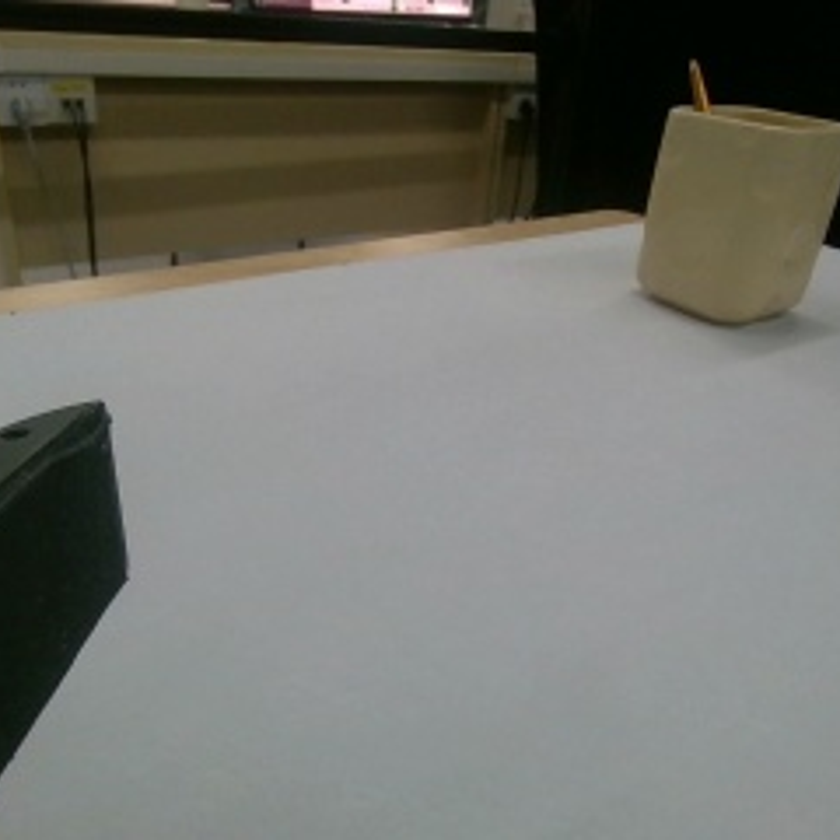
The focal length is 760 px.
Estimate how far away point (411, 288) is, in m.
0.463
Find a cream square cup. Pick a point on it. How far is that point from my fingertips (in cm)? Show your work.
Where the fingertips would meet: at (484, 433), depth ≈ 11.2 cm
Cream square cup: at (754, 162), depth ≈ 39.7 cm
Forward = object depth - fingertip depth = 39.7 - 11.2 = 28.5 cm
Right of the fingertips ≈ 16.7 cm
Down from the fingertips ≈ -13.7 cm
Straight-line distance = √(forward² + right² + down²) = √(28.5² + 16.7² + (-13.7)²) = 35.8 cm
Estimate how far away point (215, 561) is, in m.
0.233
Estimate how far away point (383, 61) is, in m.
1.652
